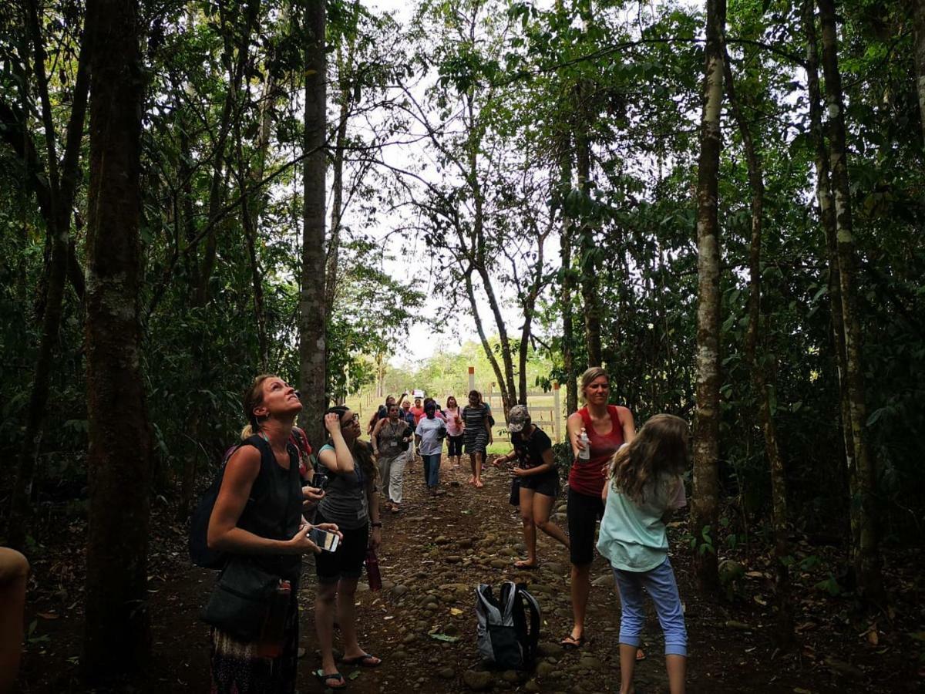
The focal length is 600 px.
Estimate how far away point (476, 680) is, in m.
3.916
